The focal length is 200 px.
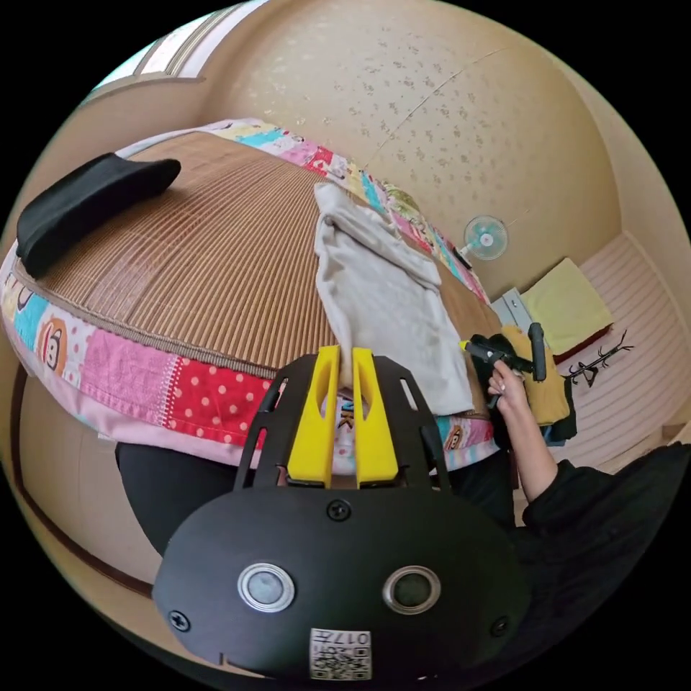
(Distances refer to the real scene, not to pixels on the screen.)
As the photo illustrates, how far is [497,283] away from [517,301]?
1.364 feet

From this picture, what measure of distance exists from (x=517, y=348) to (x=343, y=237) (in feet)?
2.593

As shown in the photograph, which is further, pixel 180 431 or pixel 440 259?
pixel 440 259

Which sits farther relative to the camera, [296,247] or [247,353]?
[296,247]

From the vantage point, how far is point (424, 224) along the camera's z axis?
5.215ft

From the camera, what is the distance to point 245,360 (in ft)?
0.899

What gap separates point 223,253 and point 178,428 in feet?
1.075

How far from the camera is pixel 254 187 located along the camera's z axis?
19.52 inches

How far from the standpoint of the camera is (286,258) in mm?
419

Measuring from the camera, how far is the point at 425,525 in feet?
0.140

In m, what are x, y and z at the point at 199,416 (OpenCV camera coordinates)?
(-0.203, 0.087, 0.226)

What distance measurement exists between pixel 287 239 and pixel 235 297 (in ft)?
0.782

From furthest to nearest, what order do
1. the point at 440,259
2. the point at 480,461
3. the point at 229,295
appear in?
the point at 440,259 → the point at 480,461 → the point at 229,295

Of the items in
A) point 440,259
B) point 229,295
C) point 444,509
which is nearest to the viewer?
point 444,509

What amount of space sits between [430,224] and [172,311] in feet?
7.664

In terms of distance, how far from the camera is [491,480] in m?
0.584

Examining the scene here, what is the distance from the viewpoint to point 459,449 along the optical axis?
1.875ft

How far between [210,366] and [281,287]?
0.204 meters

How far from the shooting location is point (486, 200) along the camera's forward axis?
4.977 ft

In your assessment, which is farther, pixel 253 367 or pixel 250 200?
pixel 250 200

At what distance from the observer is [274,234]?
17.24 inches

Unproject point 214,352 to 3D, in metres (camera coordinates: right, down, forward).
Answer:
(-0.193, 0.000, 0.256)

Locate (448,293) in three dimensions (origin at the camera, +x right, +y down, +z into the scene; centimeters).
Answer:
(54.8, -32.3, 101.5)
